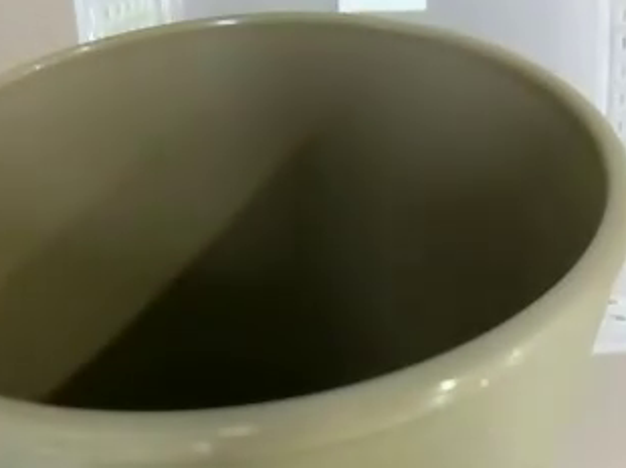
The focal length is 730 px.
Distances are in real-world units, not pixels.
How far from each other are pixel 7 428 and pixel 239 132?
0.255ft

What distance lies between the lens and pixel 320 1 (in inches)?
11.62

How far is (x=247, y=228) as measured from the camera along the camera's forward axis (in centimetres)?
12.7

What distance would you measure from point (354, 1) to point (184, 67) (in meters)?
0.197

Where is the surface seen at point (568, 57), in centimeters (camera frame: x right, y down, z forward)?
(11.0, -7.7, 29.8)

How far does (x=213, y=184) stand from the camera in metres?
0.123

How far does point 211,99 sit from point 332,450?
0.078 meters

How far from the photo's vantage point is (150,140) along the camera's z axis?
116 mm

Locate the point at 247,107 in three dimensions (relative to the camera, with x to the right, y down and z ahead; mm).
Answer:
(-10, -21, 118)

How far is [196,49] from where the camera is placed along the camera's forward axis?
11.4 cm

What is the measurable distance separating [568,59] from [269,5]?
129 millimetres

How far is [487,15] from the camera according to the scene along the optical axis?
0.970 ft

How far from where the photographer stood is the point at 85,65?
10.7cm

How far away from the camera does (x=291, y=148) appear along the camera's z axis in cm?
12.1

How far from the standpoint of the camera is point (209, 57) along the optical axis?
0.114m

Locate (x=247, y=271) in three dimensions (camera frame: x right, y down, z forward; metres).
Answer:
(-0.012, 0.007, 0.130)
